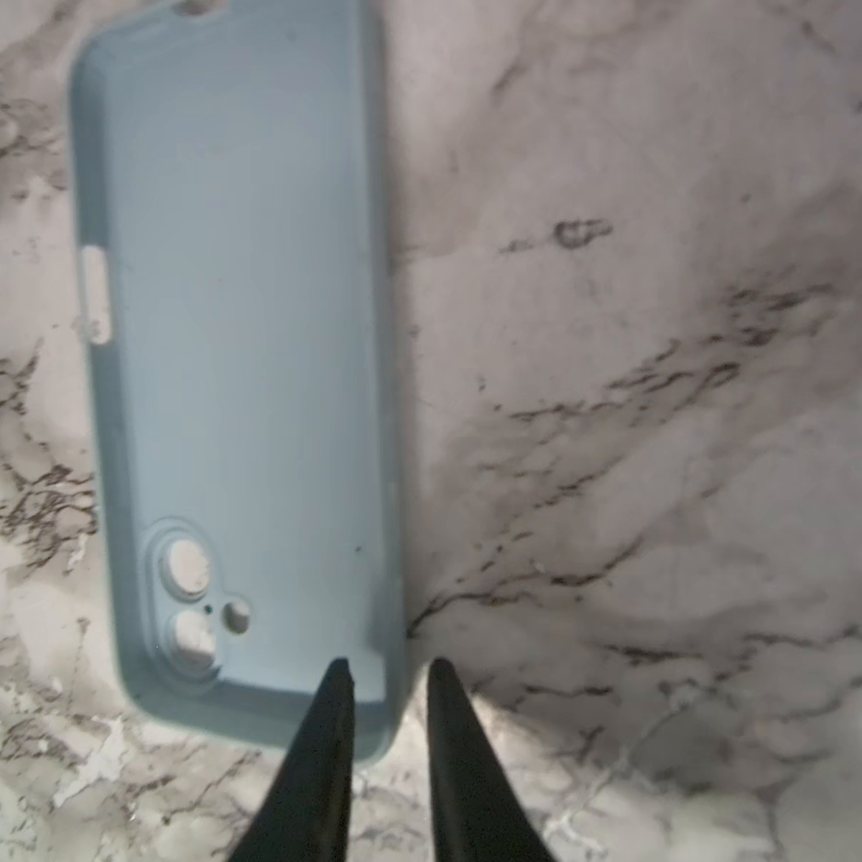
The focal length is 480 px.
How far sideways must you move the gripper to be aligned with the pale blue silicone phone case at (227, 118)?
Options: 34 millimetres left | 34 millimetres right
34 millimetres left
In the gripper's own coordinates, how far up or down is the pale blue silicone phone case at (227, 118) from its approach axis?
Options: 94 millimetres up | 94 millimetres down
94 millimetres up
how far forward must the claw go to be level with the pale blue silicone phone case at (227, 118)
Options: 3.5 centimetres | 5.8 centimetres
5.8 centimetres
